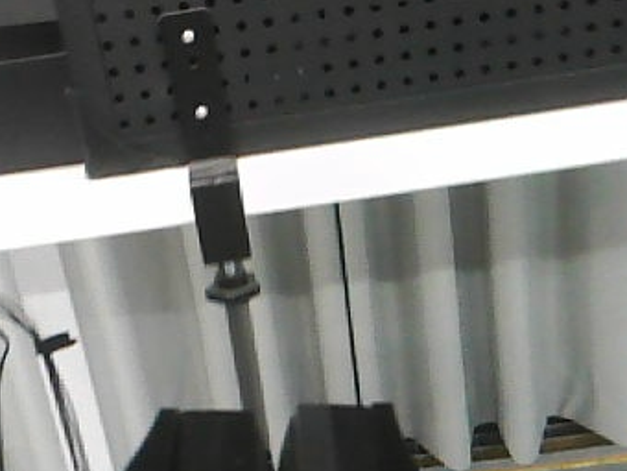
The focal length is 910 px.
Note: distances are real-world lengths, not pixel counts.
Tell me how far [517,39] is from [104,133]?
0.256 m

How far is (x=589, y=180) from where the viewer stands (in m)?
1.350

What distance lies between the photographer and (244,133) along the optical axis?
22.11 inches

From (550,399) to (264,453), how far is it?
150.2 centimetres

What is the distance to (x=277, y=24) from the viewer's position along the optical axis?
0.537 metres

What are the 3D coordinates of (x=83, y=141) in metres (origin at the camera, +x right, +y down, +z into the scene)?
(-0.140, -0.058, 0.551)

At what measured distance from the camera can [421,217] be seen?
1.339 meters

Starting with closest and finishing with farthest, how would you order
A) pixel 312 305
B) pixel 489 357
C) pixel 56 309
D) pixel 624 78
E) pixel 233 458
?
pixel 233 458
pixel 624 78
pixel 56 309
pixel 312 305
pixel 489 357

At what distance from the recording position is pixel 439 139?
56.8 cm

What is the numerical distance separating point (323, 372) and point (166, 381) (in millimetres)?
254

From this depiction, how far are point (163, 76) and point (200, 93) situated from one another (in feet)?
0.079

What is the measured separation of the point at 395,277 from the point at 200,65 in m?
0.902

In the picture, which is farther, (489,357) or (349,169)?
(489,357)

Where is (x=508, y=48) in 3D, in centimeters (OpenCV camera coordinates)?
(11.7, -11.2, 55.6)

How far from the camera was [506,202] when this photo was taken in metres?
1.333

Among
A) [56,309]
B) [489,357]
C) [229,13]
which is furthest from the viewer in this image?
[489,357]

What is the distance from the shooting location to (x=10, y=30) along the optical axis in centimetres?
56.8

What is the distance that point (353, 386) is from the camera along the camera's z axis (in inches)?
56.09

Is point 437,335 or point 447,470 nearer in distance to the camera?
point 437,335

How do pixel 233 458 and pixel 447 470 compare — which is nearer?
pixel 233 458

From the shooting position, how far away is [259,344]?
1369 mm

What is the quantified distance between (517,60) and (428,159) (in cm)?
8.0

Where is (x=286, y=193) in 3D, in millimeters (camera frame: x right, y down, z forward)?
(-16, -26, 554)
